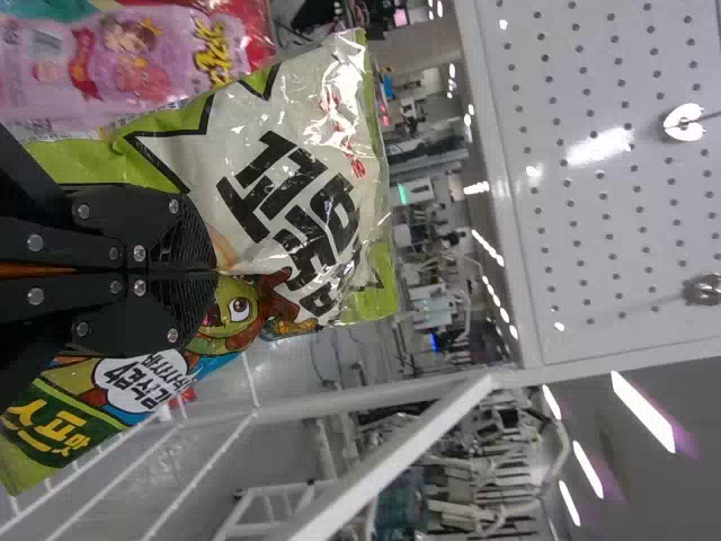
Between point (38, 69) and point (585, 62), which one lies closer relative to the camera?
point (38, 69)

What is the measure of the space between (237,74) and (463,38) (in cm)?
17.4

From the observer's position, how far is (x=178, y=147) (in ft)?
0.635

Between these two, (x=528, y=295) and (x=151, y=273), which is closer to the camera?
(x=151, y=273)

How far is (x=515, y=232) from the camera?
1.149 ft

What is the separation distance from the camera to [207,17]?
335 mm

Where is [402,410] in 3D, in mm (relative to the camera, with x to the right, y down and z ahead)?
(308, 1187, 3678)

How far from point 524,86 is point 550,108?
0.026 meters

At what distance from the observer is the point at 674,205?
0.333m

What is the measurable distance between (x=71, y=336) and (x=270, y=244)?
0.335 feet

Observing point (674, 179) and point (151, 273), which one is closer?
point (151, 273)

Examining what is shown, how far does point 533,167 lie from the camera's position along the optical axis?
34.2 centimetres

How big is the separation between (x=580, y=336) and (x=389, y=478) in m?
0.194

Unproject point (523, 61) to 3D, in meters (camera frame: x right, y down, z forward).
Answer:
(0.119, -0.157, 0.334)

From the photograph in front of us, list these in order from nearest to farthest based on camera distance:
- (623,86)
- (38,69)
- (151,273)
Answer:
1. (151,273)
2. (38,69)
3. (623,86)

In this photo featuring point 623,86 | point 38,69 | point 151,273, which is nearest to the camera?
point 151,273

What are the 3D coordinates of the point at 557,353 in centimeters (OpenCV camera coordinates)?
(15.5, 6.9, 35.8)

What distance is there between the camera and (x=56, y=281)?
0.099m

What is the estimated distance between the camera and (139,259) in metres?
0.128

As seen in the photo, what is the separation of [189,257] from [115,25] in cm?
25.2

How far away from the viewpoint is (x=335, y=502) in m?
0.239

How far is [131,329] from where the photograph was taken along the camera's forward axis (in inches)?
4.95

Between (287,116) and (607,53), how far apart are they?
26.0 centimetres
